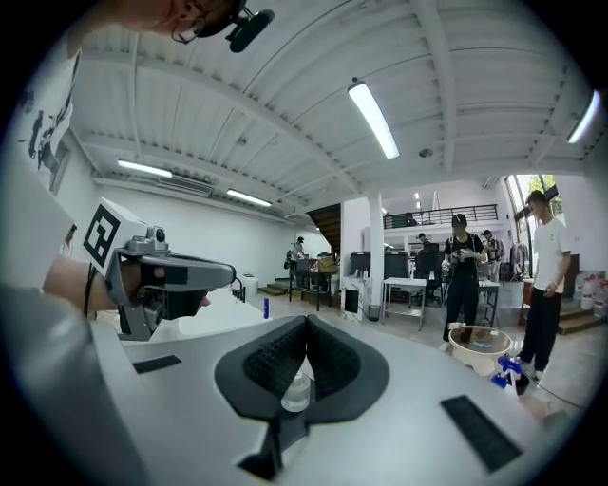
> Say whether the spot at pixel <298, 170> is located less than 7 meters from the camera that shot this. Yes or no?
Yes.
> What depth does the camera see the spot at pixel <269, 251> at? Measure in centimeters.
Approximately 574.8 centimeters.
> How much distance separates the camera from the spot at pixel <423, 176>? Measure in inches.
Approximately 96.8 inches.
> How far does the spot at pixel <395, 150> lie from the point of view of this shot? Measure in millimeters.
Approximately 1694 millimeters.
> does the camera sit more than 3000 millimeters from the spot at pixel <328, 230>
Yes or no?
Yes.
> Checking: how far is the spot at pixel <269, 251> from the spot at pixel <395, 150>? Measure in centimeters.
Approximately 521.5 centimeters.
